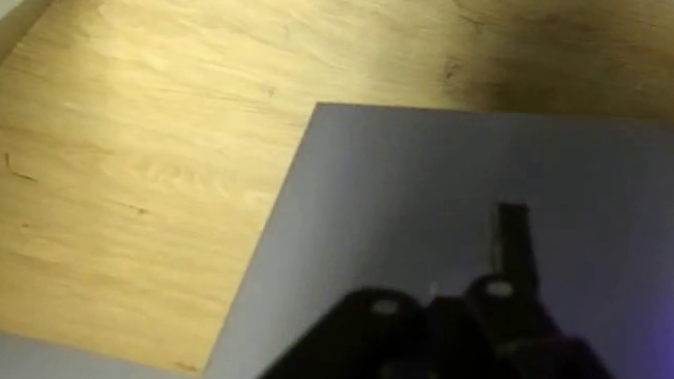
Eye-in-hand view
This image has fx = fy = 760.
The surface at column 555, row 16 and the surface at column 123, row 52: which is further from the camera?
surface at column 123, row 52
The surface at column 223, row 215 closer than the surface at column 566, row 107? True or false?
False
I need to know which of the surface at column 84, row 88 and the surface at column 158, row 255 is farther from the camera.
surface at column 158, row 255
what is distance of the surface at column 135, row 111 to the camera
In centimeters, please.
74
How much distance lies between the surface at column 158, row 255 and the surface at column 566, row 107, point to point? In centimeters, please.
47
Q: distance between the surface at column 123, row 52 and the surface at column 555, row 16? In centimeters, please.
37
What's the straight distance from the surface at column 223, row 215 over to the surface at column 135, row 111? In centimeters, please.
14
